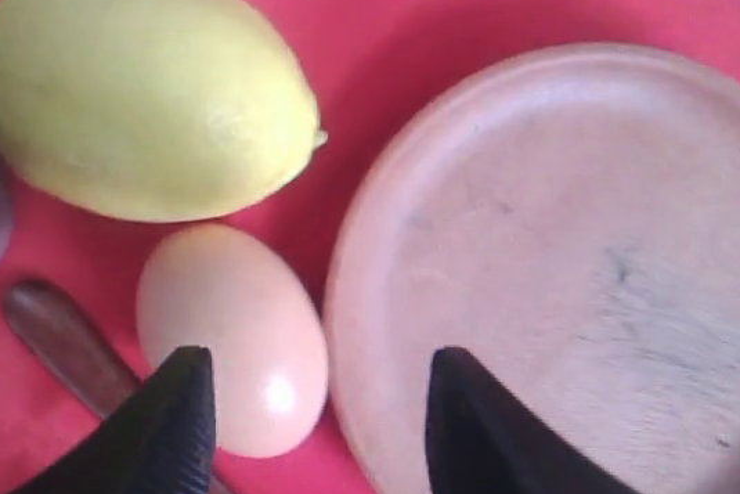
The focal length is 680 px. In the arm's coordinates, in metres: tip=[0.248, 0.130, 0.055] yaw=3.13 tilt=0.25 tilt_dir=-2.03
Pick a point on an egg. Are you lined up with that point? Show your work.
Egg: pixel (235, 338)
Going straight down, the gripper lands at: (306, 338)
Gap right in the picture ≈ -0.016 m
Gap up in the picture ≈ 0.002 m
Picture right, in the arm's axes = (cos(yaw), sin(yaw)) = (cos(3.13), sin(3.13)) = (-1.000, 0.012)
Picture up, in the arm's axes = (-sin(yaw), cos(yaw)) = (-0.012, -1.000)
Move = gap right × picture right + gap up × picture up = -0.016 × (-1.000, 0.012) + 0.002 × (-0.012, -1.000) = (0.016, -0.002) m
New position = tip + move = (0.248, 0.130) + (0.016, -0.002) = (0.264, 0.128) m
Length of the move = √(0.016² + (-0.002)²) = 0.016 m
Lined up (within 0.02 m)? 0.016 < 0.02, so yes
